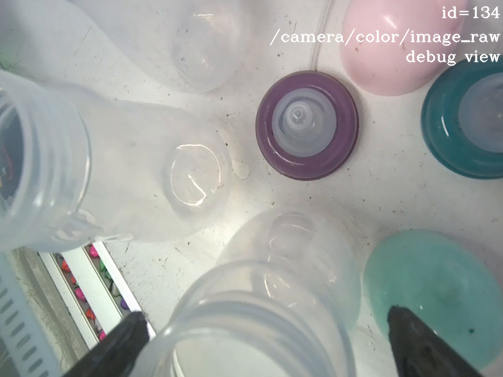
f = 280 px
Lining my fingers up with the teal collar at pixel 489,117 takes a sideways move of 12 cm right.
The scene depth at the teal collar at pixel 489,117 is 15 cm.
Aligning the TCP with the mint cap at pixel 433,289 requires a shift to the right.
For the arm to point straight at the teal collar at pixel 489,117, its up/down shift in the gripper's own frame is 4 cm up.
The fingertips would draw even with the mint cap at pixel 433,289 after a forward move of 3 cm.
